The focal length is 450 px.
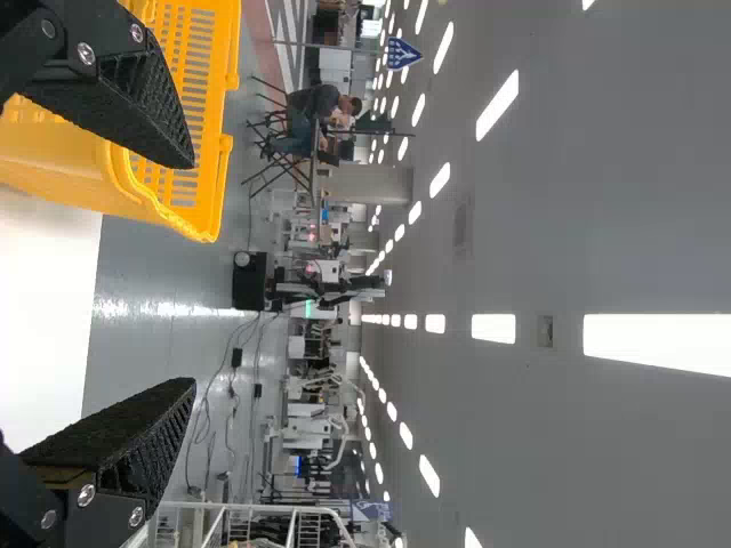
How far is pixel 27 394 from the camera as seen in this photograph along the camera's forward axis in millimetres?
515

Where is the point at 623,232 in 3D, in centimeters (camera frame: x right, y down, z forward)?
(150.5, -23.3, 266.7)

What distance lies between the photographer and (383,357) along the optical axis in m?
9.403

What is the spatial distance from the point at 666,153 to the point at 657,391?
125.1 centimetres

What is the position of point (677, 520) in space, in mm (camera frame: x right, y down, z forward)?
(1475, 1199, 2144)

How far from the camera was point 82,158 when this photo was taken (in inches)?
12.17

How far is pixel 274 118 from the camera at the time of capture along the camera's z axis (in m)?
5.849

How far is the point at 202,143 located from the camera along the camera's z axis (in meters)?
0.558

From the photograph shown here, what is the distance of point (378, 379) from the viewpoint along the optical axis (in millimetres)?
9427

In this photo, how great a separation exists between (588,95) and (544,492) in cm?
296.0

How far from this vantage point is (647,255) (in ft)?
8.056

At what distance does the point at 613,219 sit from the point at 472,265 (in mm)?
2675

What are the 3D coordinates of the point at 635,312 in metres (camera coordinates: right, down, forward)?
(1.490, 0.231, 2.513)

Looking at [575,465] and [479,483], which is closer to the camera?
[575,465]

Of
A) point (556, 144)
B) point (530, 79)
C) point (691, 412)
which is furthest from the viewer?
point (530, 79)

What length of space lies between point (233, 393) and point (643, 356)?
3.841m

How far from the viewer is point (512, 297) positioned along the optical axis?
4.234 meters

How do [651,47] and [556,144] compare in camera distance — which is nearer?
[651,47]

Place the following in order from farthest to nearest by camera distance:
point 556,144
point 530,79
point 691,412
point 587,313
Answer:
point 530,79 > point 556,144 > point 587,313 > point 691,412

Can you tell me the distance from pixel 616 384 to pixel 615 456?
0.422 m

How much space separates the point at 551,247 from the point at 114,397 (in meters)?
3.108

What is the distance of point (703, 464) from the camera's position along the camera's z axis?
6.627 ft

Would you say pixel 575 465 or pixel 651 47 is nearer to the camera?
pixel 651 47
